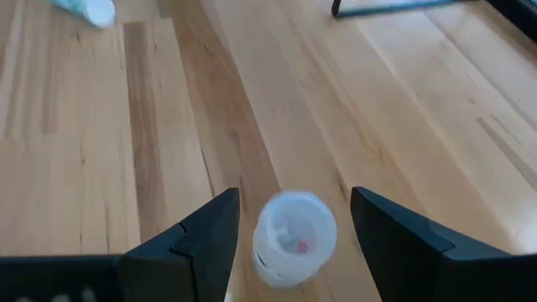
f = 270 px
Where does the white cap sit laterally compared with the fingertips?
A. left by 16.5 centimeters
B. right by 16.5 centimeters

A

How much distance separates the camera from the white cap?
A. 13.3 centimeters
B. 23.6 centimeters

B

